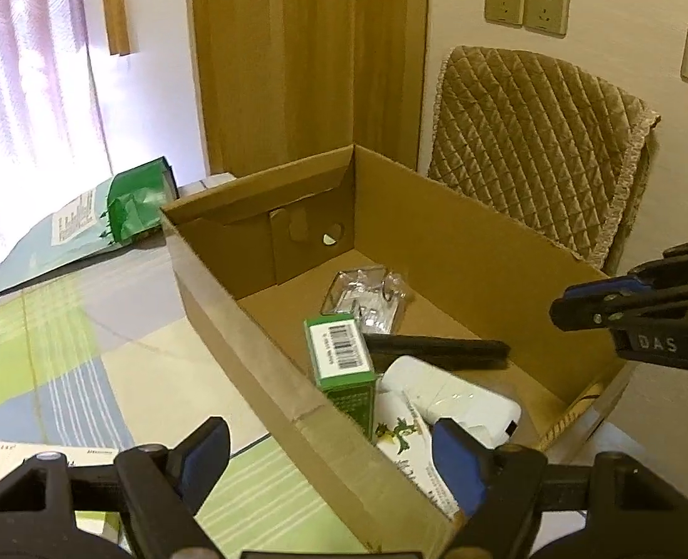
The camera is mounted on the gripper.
depth from camera for the black remote at [437, 347]
Answer: ~0.382m
The green pouch at [137, 201] or the open cardboard box at [243, 314], which one's closer?
Answer: the open cardboard box
Estimate the depth separation of pixel [109, 57] relative to the upright green medicine box at [344, 352].
Answer: ~0.731m
Is pixel [494, 148] farther from the camera than pixel [646, 312]? True or false?
Answer: true
How far away from the viewer does pixel [21, 387] sit?
Answer: ~0.361m
Give me the range from the camera to pixel [59, 54].
Answer: ~1.041m
Calculate the distance from the green pouch at [137, 201] to the upright green medicine box at [344, 352].
Answer: ~0.396m
